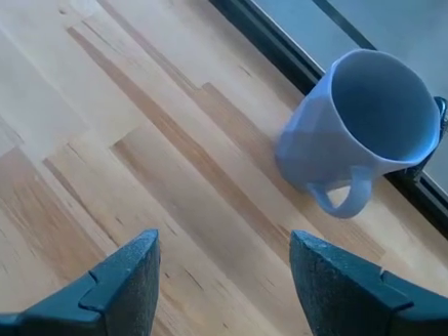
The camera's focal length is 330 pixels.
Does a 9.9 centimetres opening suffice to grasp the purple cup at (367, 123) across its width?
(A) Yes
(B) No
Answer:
A
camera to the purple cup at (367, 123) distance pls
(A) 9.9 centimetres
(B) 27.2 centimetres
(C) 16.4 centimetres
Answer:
B
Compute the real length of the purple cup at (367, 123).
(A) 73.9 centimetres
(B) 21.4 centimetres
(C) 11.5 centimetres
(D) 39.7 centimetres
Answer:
C
